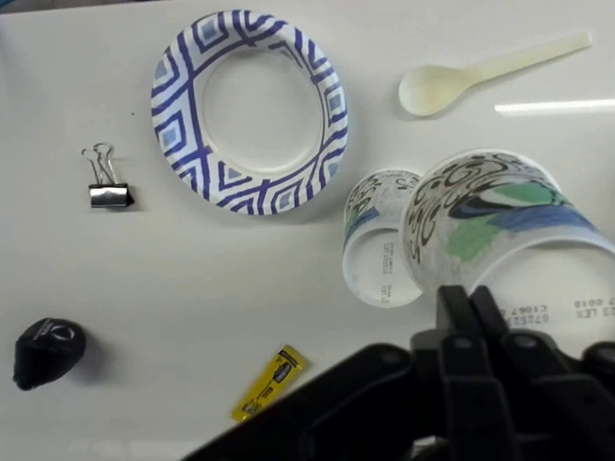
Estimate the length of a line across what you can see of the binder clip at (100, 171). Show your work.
Real size ~ 5.5 cm
Opposite edges: (92, 148), (114, 207)
Size in the image = sqrt((114 - 92)**2 + (207 - 148)**2) = 63 px
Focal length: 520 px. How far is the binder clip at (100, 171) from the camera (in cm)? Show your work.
Depth = focal length * real size / size in the image = 520 * 5.5 / 63 = 45.4 cm
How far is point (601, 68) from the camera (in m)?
0.391
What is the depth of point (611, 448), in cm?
8.4
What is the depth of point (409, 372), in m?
0.119
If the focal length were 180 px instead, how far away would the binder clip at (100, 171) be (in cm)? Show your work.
Depth = focal length * real size / size in the image = 180 * 5.5 / 63 = 15.7 cm
